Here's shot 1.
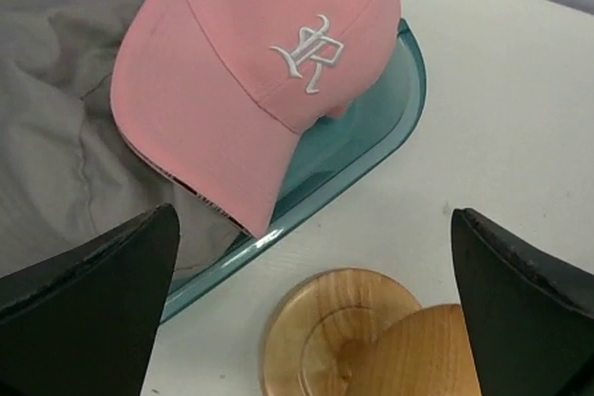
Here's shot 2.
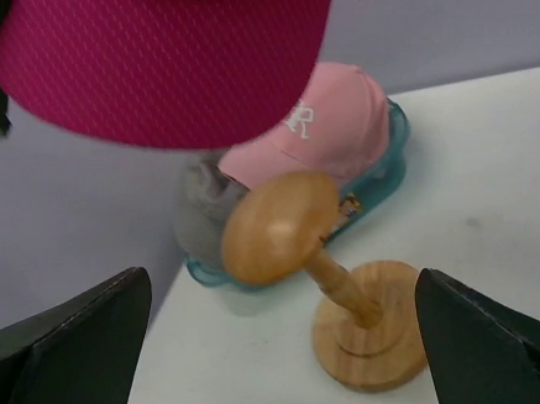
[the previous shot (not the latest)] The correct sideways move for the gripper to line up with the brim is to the left.
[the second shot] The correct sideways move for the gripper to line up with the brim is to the left.
